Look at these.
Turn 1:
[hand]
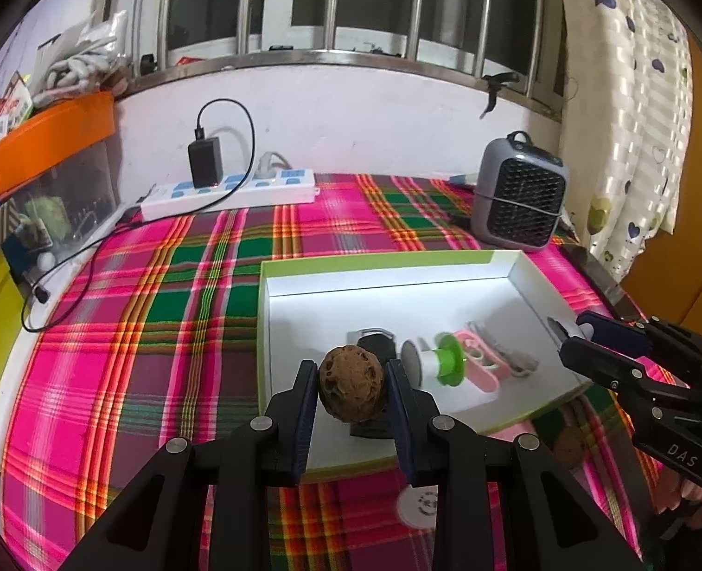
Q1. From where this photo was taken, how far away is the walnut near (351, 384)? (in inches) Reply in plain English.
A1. Its depth is about 4.0 in.

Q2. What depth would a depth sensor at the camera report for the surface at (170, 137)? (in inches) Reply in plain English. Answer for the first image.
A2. The depth is 14.3 in.

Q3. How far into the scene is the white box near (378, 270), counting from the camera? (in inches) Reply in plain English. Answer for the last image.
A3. The depth is 8.9 in.

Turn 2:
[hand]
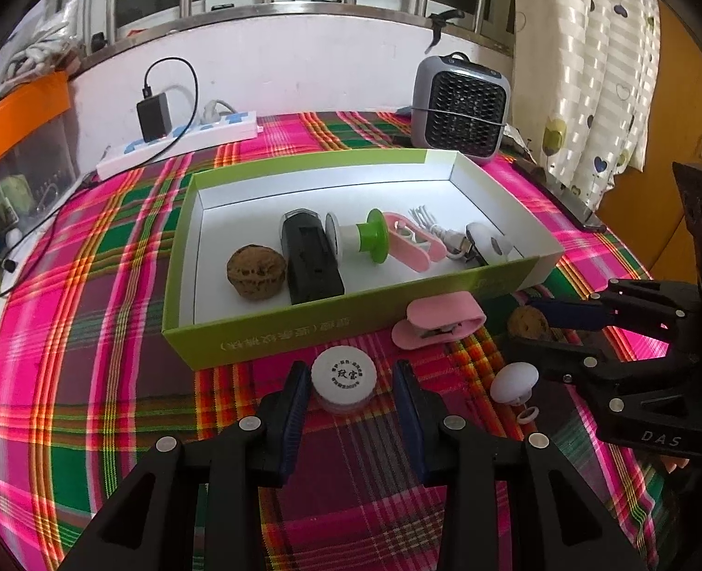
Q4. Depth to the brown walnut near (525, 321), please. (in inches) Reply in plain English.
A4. The camera is 5.2 in from the brown walnut near (525, 321).

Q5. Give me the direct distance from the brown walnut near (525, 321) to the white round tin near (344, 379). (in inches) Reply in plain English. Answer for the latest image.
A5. 4.0 in or so.

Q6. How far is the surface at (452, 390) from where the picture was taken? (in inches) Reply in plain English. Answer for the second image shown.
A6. That's 5.0 in.

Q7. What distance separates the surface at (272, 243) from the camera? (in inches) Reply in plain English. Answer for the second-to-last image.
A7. 11.3 in, roughly.

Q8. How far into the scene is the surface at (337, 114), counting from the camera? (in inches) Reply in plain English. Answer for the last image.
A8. 17.1 in from the camera.

